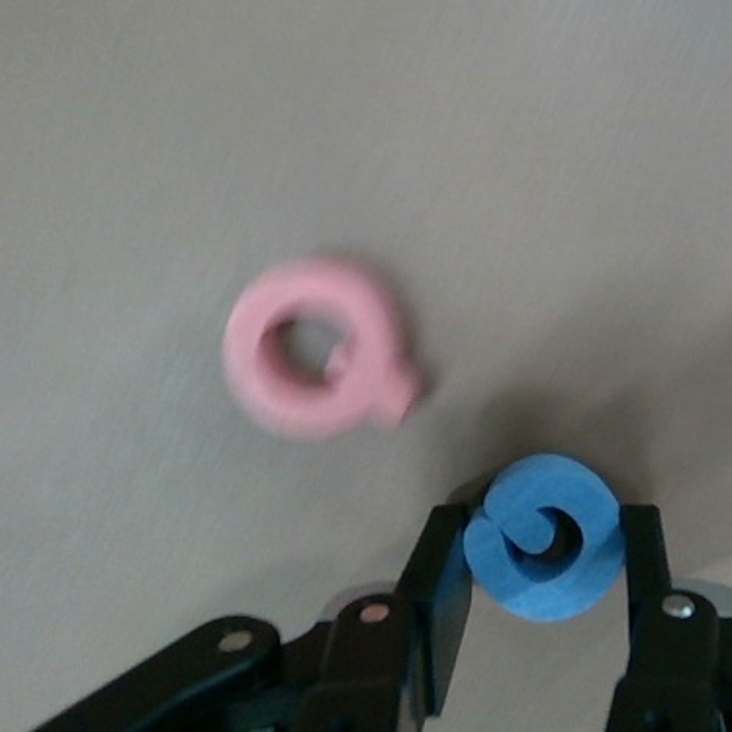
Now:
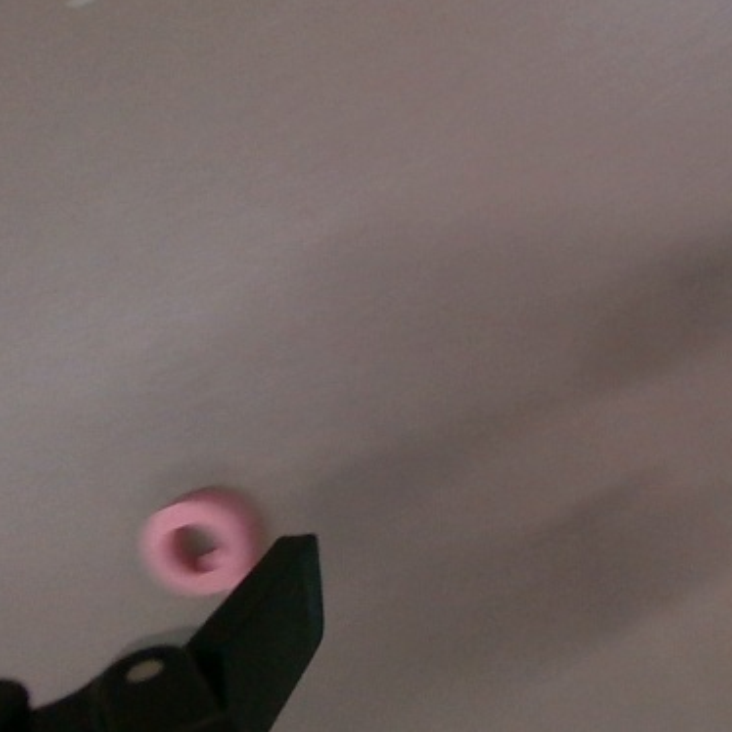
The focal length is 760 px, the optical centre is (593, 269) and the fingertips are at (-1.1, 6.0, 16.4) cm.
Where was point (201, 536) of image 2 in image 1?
[319, 335]
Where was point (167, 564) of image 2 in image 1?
[265, 382]
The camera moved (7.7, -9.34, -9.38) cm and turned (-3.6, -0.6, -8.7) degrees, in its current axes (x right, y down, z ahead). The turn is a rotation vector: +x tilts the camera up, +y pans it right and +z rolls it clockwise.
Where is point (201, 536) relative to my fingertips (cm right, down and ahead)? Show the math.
Same point in image 1: (319, 335)
Lens distortion: small
Without the rotation = (319, 335) rotated by (3.6, 0.6, 8.7) degrees = (325, 246)
Parallax in y = 246 - 536 = -290 px
Pixels from centre = 246 - 269 = -23 px
Depth = (focal length * move down - pixels from centre * move ahead) / parallax = (760 * (-9.34) - (-23) * (-9.38)) / (-290) = (-7098.4 - 215.74) / (-290) = -7314.14 / (-290) = 25.2 cm
Right of the camera ~ -13.2 cm
Down from the camera ~ 9.0 cm
Offset = (right, down, depth) - fingertips = (-13.2, 9.0, 25.2) - (-1.1, 6.0, 16.4) = (-12.1, 3.0, 8.8) cm
Would the fingertips close on that exact spot? no
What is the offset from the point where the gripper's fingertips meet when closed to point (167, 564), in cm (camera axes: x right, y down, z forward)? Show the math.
Same point in image 1: (265, 382)
Lens distortion: small
Without the rotation = (265, 382) rotated by (3.6, 0.6, 8.7) degrees = (266, 284)
Parallax in y = 284 - 564 = -280 px
Pixels from centre = 284 - 269 = 15 px
Depth = (focal length * move down - pixels from centre * move ahead) / parallax = (760 * (-9.34) - 15 * (-9.38)) / (-280) = (-7098.4 - (-140.7)) / (-280) = -6957.7 / (-280) = 24.8 cm
Right of the camera ~ -14.0 cm
Down from the camera ~ 9.8 cm
Offset = (right, down, depth) - fingertips = (-14.0, 9.8, 24.8) - (-1.1, 6.0, 16.4) = (-12.9, 3.8, 8.4) cm
Would the fingertips close on that exact spot? no
